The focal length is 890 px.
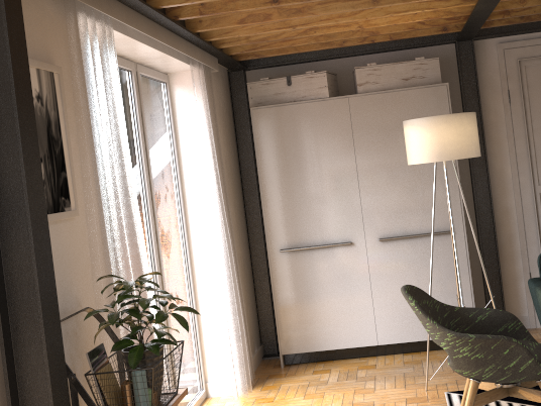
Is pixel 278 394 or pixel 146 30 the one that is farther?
pixel 278 394

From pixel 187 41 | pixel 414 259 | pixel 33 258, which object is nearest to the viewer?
pixel 33 258

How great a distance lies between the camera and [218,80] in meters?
6.83

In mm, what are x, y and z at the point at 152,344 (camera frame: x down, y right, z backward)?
(498, -412, -3177)

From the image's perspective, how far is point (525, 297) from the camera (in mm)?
7169

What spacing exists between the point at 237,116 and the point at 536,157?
2434 millimetres

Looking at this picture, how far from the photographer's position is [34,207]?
266 centimetres

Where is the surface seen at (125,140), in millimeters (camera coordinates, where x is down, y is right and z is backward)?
(-280, -650, -4040)

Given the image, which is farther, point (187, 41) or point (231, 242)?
point (231, 242)

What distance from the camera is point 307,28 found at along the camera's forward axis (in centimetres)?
600

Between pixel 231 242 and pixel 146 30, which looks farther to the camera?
pixel 231 242

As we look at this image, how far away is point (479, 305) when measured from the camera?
7.22 meters

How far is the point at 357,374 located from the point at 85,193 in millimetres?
3346

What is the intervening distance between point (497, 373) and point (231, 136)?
3.45m

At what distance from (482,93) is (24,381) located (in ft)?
17.2

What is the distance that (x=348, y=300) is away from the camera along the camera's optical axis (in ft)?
22.3

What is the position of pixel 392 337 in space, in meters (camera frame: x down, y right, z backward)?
(1.02, 0.92, -6.75)

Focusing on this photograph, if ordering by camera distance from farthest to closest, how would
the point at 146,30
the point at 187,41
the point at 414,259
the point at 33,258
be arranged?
the point at 414,259 → the point at 187,41 → the point at 146,30 → the point at 33,258

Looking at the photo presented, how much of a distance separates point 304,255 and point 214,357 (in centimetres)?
109

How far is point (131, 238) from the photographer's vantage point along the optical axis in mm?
3937

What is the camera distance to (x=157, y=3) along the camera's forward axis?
175 inches

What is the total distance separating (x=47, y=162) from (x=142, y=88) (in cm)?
239

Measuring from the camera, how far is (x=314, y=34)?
5.99 meters
